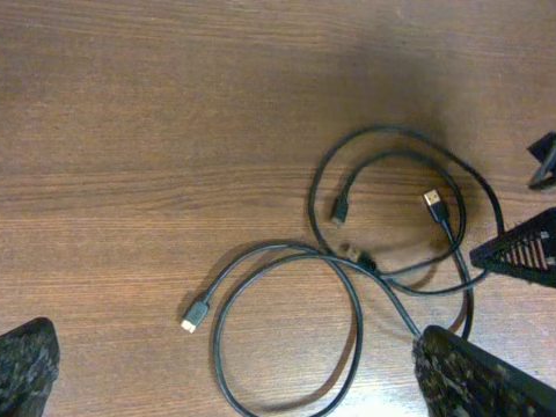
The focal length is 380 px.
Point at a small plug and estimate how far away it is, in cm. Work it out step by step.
Pixel: (196, 312)
Edges: (185, 328), (204, 303)
Apparent size = √((204 - 185)² + (328 - 303)²) = 31 px
Physical size ≈ 2.5 cm
Distance = focal length · physical size / apparent size = 380 · 2.5 / 31 = 30.6 cm
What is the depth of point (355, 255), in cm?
36.1
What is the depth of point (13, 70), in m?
0.34
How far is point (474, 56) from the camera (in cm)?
43.7
